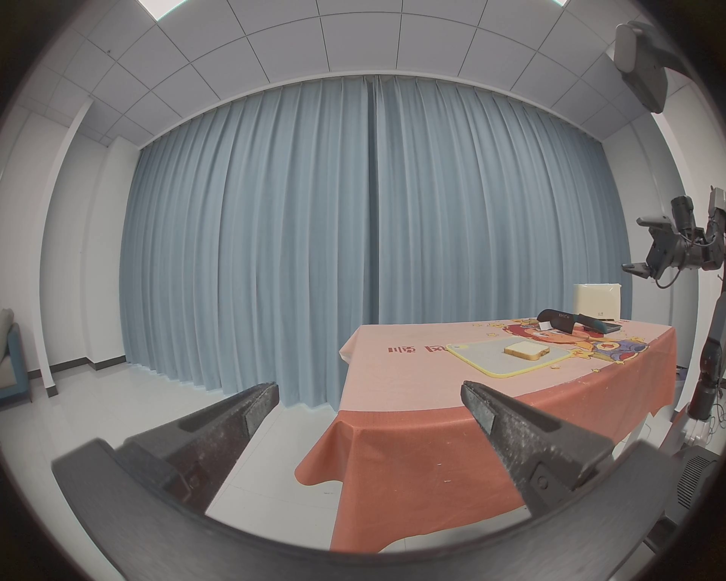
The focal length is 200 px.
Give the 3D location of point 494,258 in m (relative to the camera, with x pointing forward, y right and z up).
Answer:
(1.222, 0.922, 0.222)

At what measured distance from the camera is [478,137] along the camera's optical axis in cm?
122.0

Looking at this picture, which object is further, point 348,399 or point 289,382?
point 289,382

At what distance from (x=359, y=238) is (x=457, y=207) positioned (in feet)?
2.395

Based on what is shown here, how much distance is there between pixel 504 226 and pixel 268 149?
6.288 ft

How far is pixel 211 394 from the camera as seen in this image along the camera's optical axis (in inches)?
50.57

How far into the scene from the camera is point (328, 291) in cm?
127.2

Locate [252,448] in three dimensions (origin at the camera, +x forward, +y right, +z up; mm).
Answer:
(840, -637, -915)

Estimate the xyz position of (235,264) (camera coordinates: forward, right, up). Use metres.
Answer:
(1.300, -0.959, 0.193)

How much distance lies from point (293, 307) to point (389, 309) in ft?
2.155

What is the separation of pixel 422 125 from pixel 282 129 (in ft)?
3.735

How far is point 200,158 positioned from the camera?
4.256 feet

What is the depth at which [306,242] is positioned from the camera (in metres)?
1.268

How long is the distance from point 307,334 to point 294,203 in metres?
0.931

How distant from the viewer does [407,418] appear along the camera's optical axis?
19.8 centimetres

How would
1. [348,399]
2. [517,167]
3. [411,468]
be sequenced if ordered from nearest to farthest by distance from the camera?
[411,468] → [348,399] → [517,167]

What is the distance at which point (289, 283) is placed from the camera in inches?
51.65

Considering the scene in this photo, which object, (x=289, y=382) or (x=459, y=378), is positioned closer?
(x=459, y=378)

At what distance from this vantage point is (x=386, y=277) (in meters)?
1.235

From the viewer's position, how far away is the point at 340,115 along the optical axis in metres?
1.238

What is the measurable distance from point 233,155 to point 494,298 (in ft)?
7.823

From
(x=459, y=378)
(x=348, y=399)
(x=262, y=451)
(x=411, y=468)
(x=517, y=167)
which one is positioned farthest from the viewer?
(x=517, y=167)

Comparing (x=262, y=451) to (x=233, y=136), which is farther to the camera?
(x=233, y=136)
